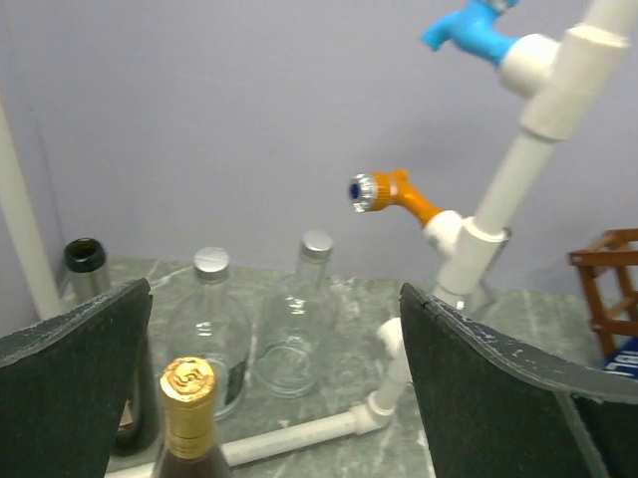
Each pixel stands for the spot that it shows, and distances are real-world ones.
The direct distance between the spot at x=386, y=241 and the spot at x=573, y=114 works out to 452 mm.
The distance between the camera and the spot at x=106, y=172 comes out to 611 mm.
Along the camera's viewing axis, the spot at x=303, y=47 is 525 mm out.
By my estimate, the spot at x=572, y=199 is 699 mm from the camera.
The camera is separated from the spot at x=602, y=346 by 662 mm.
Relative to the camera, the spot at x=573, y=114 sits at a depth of 285 mm.
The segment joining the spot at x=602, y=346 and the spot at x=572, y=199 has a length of 226 mm.
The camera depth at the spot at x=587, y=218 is 724 mm.
